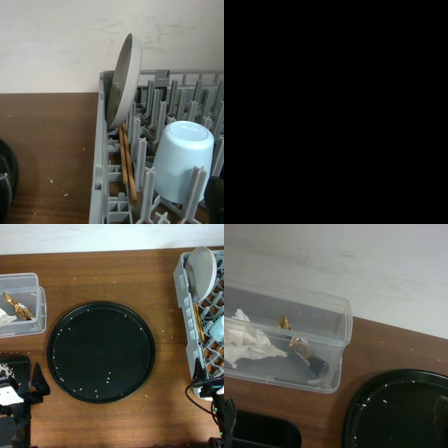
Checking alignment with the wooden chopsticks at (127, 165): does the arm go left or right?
Right, no doubt.
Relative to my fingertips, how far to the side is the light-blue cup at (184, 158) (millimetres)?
Estimate: 88 mm to the right.
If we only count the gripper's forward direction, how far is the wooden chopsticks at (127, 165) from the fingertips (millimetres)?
Roughly 178 mm ahead of the tips.
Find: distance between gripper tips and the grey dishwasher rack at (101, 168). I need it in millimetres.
Distance is 112 mm.
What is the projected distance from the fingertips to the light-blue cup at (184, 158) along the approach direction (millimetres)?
Around 111 mm to go.
